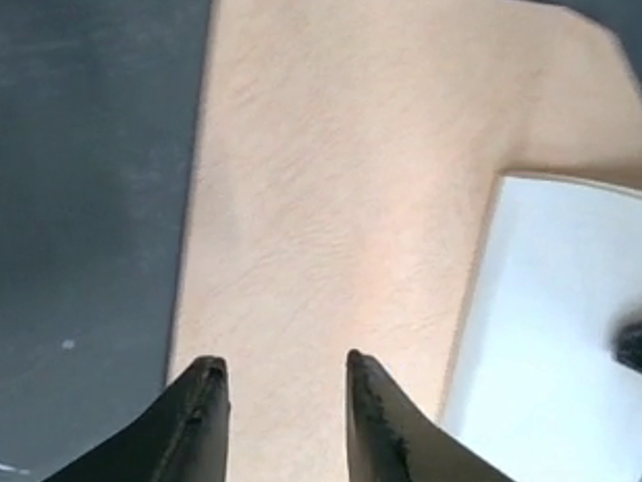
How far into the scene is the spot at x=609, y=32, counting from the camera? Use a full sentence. From the viewpoint of this photo, the spot at x=609, y=32 is 9.6 in away.
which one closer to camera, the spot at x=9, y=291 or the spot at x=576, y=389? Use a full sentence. Of the spot at x=9, y=291 and the spot at x=576, y=389, the one in front from the camera's view is the spot at x=9, y=291.
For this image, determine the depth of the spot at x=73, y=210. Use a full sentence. The estimated depth of the spot at x=73, y=210 from the camera is 6.2 in.
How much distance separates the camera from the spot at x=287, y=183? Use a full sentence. The estimated depth of the spot at x=287, y=183 from the camera is 7.5 in.
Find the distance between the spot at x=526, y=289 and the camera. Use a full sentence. The spot at x=526, y=289 sits 9.8 in from the camera.
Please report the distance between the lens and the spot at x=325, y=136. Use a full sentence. In this image, the depth of the spot at x=325, y=136 is roughly 7.5 in.
